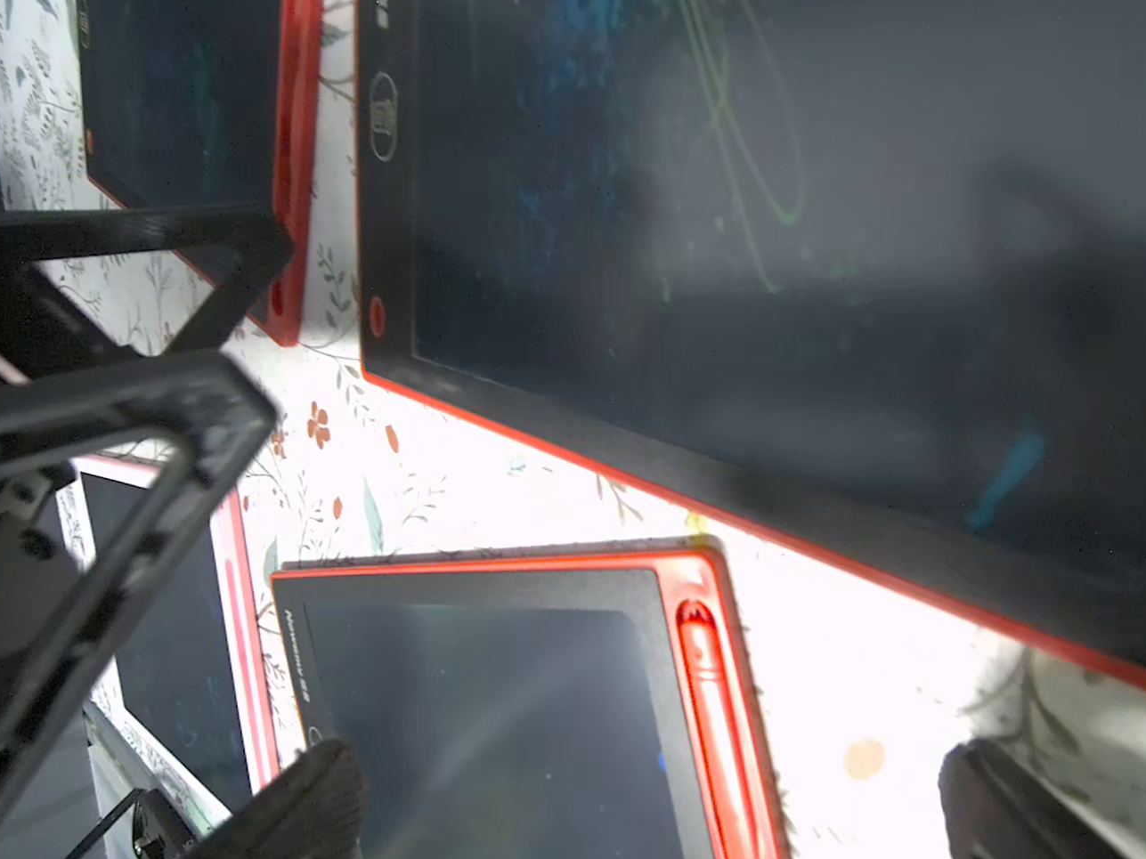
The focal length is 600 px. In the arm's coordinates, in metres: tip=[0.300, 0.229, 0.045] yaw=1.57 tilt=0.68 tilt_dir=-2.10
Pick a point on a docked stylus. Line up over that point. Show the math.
Docked stylus: pixel (705, 702)
Going straight down, the gripper lands at: (763, 675)
Gap right in the image ≈ -0.012 m
Gap up in the image ≈ -0.008 m
Image right, in the arm's axes = (cos(yaw), sin(yaw)) = (cos(1.57), sin(1.57)) = (0.001, 1.000)
Image up, in the arm's axes = (-sin(yaw), cos(yaw)) = (-1.000, 0.001)
Move = gap right · image right + gap up · image up = -0.012 · (0.001, 1.000) + (-0.008) · (-1.000, 0.001) = (0.008, -0.012) m
Goal = tip + move = (0.300, 0.229) + (0.008, -0.012) = (0.308, 0.217) m
Length of the move = √(0.008² + (-0.012)²) = 0.014 m
Already lined up (within 0.02 m)? 0.014 < 0.02, so yes
